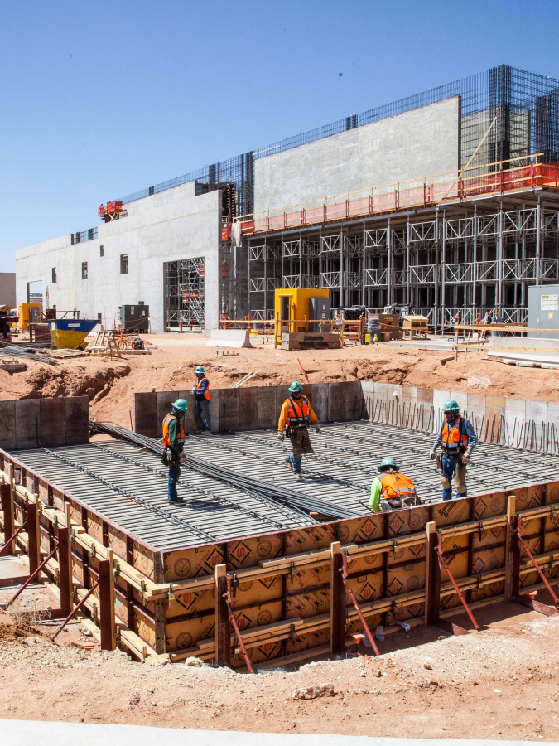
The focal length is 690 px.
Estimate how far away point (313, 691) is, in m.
4.75
